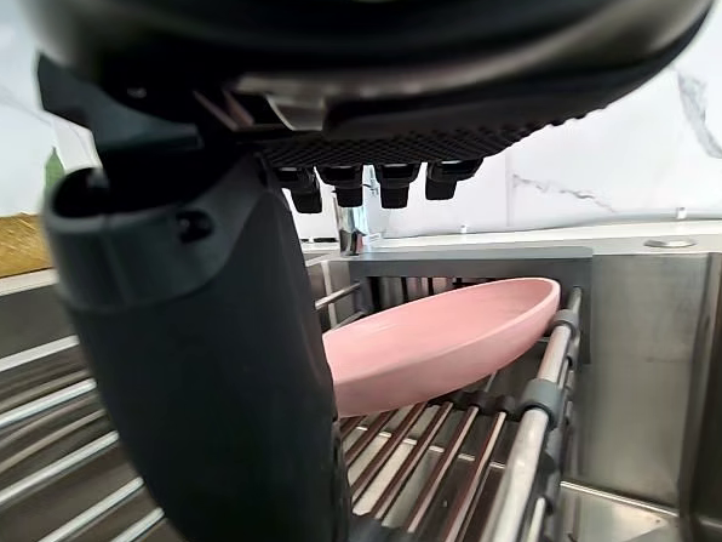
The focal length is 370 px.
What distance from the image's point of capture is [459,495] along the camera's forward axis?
17.2 centimetres

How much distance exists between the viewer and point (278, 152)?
6.8 cm

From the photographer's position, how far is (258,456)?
58 mm

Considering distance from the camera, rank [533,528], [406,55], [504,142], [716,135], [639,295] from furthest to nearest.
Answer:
[716,135] → [639,295] → [533,528] → [504,142] → [406,55]

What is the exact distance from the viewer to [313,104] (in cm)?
5.1

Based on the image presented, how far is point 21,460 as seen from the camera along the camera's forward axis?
157mm

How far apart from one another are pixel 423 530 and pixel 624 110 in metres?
0.39

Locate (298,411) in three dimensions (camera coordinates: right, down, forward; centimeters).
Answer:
(-1.0, 2.3, 6.1)

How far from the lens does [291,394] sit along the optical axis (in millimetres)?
60

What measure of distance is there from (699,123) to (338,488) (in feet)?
1.40

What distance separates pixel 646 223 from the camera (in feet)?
1.15

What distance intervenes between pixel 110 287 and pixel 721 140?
1.479 ft

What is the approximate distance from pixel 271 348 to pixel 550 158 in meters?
0.41

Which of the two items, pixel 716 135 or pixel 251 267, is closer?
pixel 251 267

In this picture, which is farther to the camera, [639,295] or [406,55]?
[639,295]

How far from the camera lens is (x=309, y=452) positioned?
65 mm

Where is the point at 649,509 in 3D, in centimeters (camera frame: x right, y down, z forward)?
(21.0, 17.3, 25.9)
